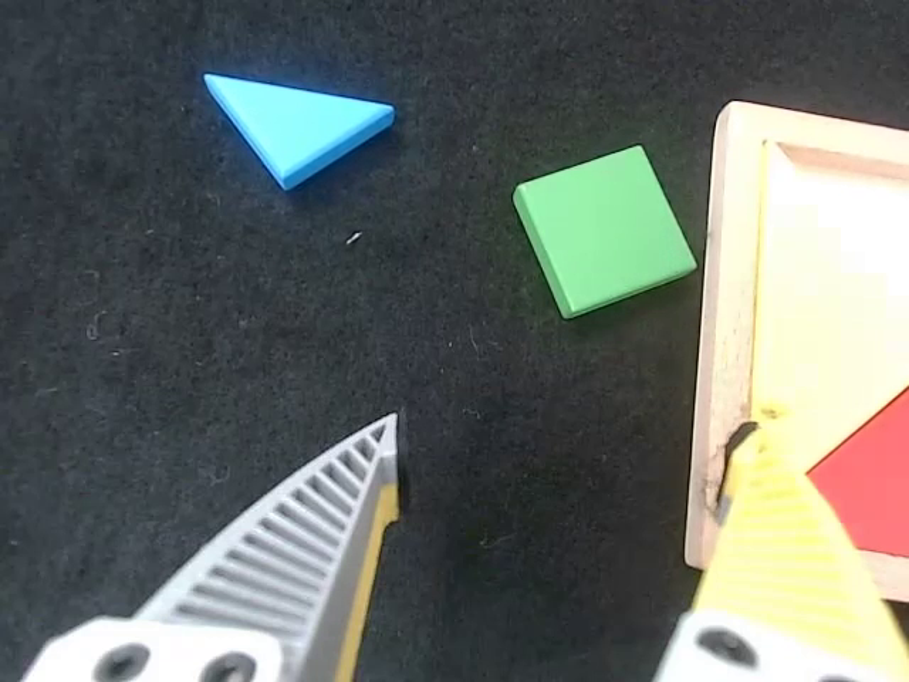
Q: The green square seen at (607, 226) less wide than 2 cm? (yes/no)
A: no
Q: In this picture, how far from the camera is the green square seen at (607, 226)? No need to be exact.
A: 16 cm, roughly.
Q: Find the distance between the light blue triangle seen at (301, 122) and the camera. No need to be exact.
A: About 16 cm.
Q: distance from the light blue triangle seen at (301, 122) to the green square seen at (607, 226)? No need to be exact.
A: Looks like 8 cm.
